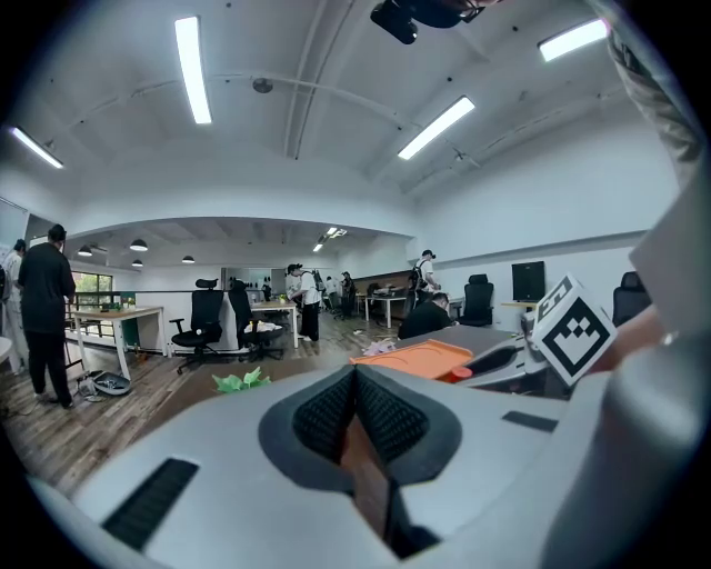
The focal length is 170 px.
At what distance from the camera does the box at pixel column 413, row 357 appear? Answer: Roughly 0.36 meters from the viewpoint.
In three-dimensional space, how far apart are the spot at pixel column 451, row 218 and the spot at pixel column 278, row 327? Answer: Around 3.63 meters.
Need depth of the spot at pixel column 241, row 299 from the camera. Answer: Estimated at 2.05 meters.
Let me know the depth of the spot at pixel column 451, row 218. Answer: Roughly 2.93 meters from the viewpoint.
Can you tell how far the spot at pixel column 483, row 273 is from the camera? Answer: Roughly 2.54 meters.
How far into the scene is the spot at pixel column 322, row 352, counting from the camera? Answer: Estimated at 2.50 meters.
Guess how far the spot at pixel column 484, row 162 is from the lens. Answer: 2.12 meters, roughly.
